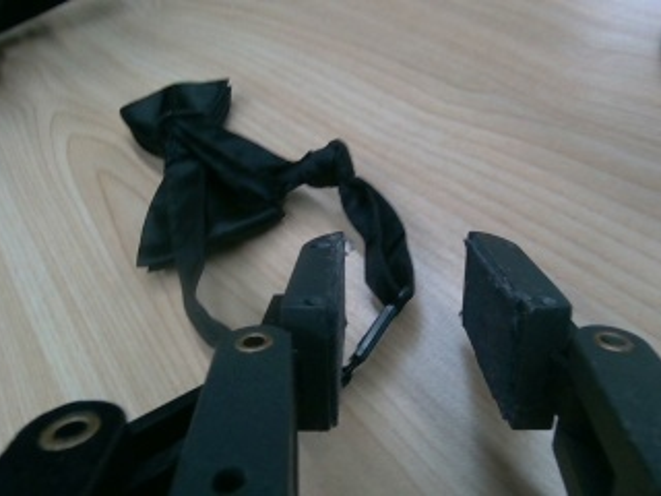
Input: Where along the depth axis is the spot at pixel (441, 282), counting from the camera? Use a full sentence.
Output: From where the picture was taken, the spot at pixel (441, 282) is about 125 millimetres away.
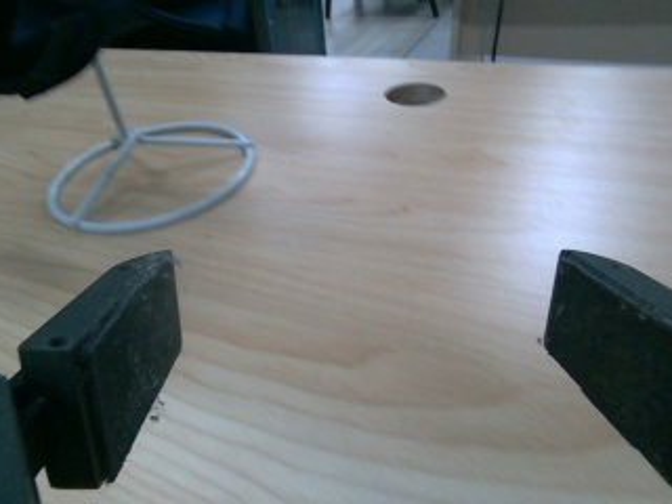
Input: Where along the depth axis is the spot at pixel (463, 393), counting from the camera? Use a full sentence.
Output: From where the picture was taken, the spot at pixel (463, 393) is about 165 millimetres away.
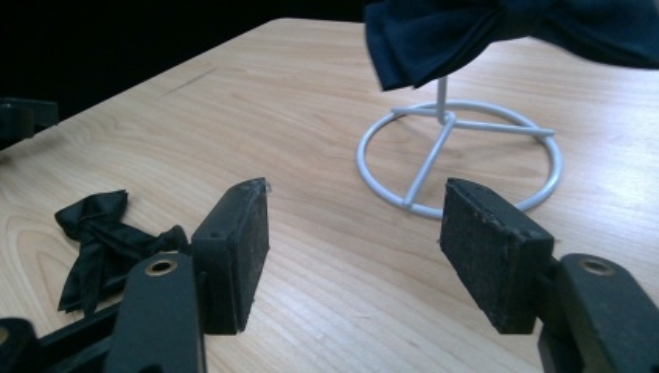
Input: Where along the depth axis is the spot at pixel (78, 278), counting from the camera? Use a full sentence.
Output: From where the picture was taken, the spot at pixel (78, 278) is about 191 millimetres away.
